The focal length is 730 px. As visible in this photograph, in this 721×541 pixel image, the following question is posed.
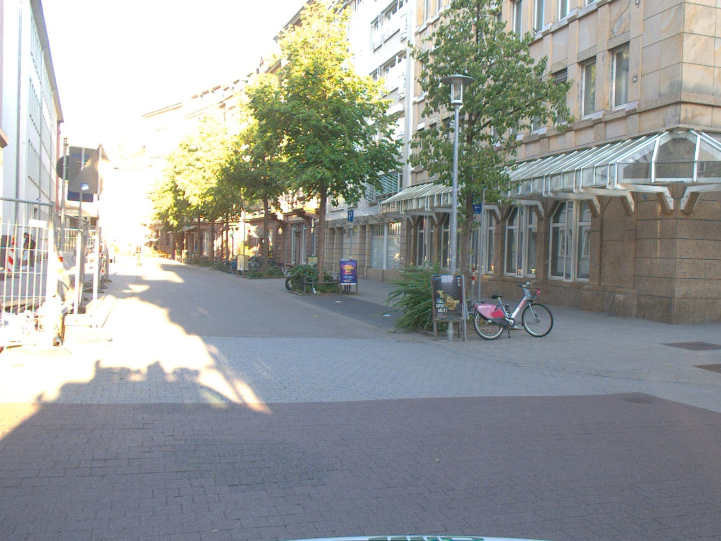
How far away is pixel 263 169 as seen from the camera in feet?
136

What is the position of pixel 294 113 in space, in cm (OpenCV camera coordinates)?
(-250, -565, 2763)

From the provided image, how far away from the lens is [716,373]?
34.2ft

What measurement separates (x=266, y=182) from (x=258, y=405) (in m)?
35.7

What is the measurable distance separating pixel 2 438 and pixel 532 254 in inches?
785

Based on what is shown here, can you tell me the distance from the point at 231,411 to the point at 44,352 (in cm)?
408

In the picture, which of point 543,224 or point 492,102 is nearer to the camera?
point 492,102

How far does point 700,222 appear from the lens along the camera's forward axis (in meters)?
16.8

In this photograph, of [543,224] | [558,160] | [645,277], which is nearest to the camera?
[645,277]

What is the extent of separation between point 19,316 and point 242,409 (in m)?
6.46

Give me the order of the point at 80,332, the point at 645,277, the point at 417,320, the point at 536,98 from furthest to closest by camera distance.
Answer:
the point at 645,277 > the point at 417,320 > the point at 536,98 > the point at 80,332

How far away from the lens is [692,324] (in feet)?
52.6

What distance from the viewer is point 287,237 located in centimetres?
5838

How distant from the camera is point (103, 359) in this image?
10025 millimetres

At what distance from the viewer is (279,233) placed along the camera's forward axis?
6106 cm

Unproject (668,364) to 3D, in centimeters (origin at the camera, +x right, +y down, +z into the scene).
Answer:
(478, 138, 1112)

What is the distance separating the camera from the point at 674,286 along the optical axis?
16707 millimetres

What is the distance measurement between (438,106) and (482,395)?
892 cm

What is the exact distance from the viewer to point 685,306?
54.9 ft

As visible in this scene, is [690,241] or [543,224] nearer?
[690,241]

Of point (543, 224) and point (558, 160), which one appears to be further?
point (543, 224)

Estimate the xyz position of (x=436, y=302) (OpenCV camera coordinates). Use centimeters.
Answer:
(151, 60, 1442)

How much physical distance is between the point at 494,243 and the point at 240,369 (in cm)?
1791
